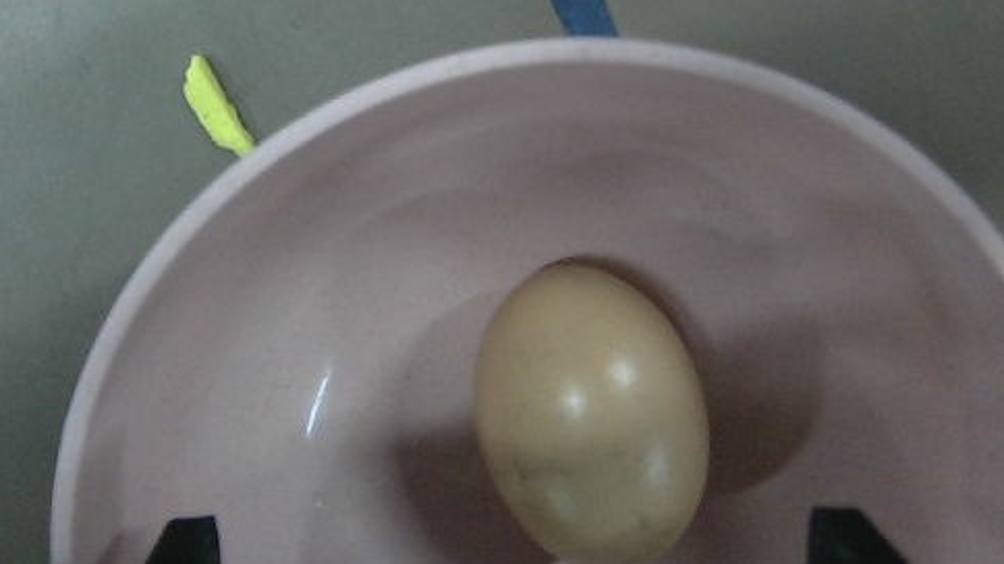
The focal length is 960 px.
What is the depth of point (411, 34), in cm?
19.5
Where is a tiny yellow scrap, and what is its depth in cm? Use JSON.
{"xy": [204, 92], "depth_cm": 19.5}
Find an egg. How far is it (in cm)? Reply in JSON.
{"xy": [590, 419], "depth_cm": 17.3}
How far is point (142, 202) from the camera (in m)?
0.199
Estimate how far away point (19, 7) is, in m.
0.194
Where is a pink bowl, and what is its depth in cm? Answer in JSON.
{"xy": [272, 386], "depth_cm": 19.0}
